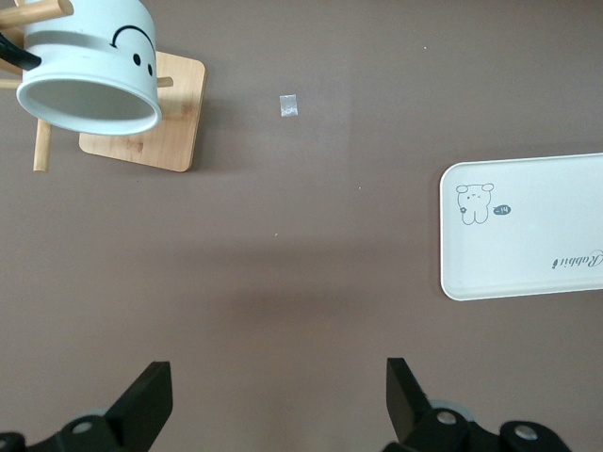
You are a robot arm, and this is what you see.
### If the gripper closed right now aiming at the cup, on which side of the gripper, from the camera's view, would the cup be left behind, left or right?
left

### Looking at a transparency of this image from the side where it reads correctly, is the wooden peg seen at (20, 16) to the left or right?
left

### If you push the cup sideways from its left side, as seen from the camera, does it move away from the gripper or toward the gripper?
toward the gripper

